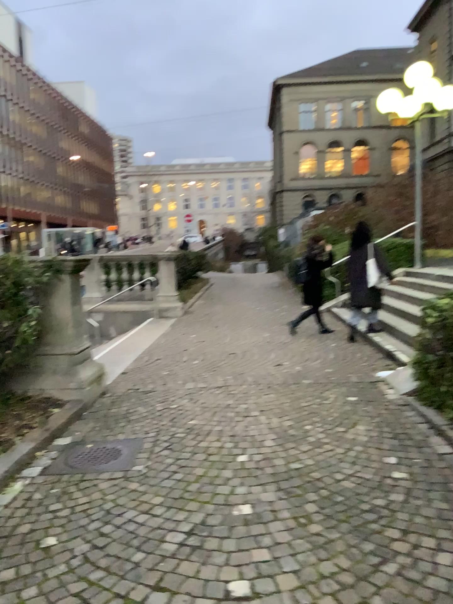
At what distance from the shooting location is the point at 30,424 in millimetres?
4203

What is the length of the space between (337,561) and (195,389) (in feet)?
9.50

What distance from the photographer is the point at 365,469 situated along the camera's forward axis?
3133 mm

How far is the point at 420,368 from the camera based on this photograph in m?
4.38

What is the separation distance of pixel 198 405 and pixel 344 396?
1.39 m

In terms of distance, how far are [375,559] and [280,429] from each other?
1714 millimetres

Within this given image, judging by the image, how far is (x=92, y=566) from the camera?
7.47 ft

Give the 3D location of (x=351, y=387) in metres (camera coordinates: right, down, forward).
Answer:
(1.27, 0.92, 4.98)

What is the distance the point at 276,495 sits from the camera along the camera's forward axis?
9.43 ft

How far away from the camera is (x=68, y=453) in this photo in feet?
11.9

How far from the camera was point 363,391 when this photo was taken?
4805 mm

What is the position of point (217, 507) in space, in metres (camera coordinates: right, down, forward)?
(-0.05, 1.19, 2.78)

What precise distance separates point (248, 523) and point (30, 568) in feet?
3.50

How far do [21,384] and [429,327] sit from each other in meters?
3.88

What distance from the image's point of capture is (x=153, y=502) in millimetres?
2871

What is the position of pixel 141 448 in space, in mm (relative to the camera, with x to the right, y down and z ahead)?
(-620, 1129, 3643)

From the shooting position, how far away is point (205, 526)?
8.50 ft
